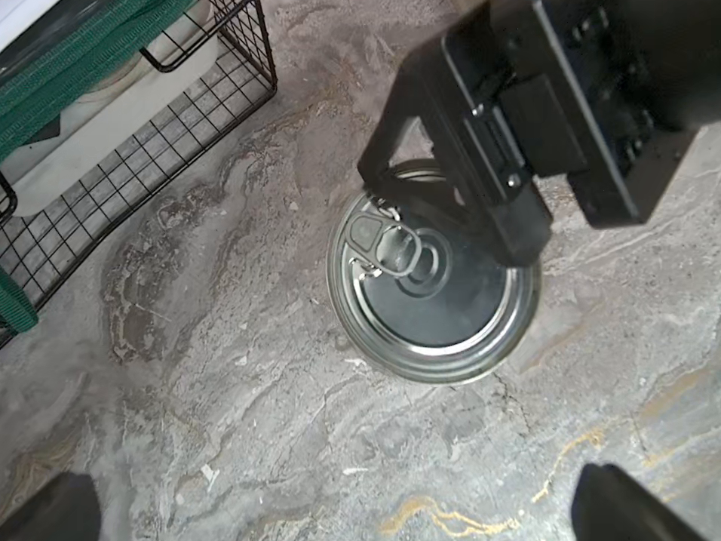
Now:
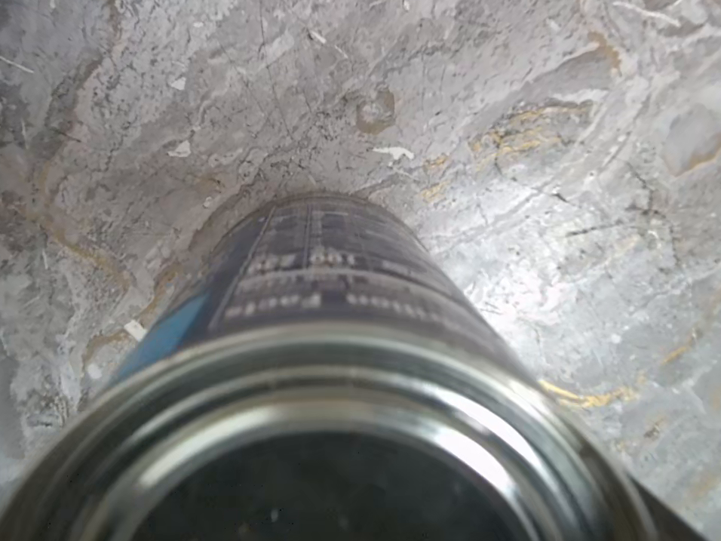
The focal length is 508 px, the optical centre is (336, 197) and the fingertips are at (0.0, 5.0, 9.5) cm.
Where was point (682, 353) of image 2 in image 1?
[545, 494]
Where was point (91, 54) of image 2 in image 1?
[201, 312]
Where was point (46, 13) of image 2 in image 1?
[182, 292]
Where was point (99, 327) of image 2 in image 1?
[187, 469]
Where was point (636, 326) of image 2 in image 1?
[511, 473]
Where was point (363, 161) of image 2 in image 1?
[339, 367]
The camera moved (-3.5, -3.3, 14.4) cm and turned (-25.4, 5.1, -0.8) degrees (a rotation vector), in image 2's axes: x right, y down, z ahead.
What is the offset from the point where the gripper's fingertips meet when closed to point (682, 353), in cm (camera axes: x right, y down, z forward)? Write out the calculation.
In image 1: (545, 494)
Lens distortion: small
Without the rotation = (545, 494) rotated by (25.4, -5.1, 0.8) degrees = (468, 238)
Shift in x = 468 - 682 = -214 px
Pixels from centre = 468 - 336 = 132 px
Depth = (focal length * move right - pixels from centre * move ahead) / shift = (508 * (-3.5) - 132 * 14.4) / (-214) = (-1778 - 1900.8) / (-214) = -3678.8 / (-214) = 17.2 cm
Right of the camera ~ 11.7 cm
Down from the camera ~ 4.9 cm
Offset = (right, down, depth) - fingertips = (11.7, 4.9, 17.2) - (0.0, 5.0, 9.5) = (11.7, -0.1, 7.7) cm
If I closed now, would that point be between the fingertips? no
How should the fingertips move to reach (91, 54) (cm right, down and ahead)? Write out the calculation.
In image 1: (201, 312)
Lens distortion: small
Without the rotation = (201, 312) rotated by (25.4, -5.1, 0.8) degrees = (151, 81)
Shift in x = 151 - 91 = 60 px
Pixels from centre = 151 - 336 = -185 px
Depth = (focal length * move right - pixels from centre * move ahead) / shift = (508 * (-3.5) - (-185) * 14.4) / 60 = (-1778 - (-2664)) / 60 = 886 / 60 = 14.8 cm
Right of the camera ~ -7.1 cm
Down from the camera ~ -3.9 cm
Offset = (right, down, depth) - fingertips = (-7.1, -3.9, 14.8) - (0.0, 5.0, 9.5) = (-7.1, -8.9, 5.3) cm
If I closed now, would that point be between the fingertips? no
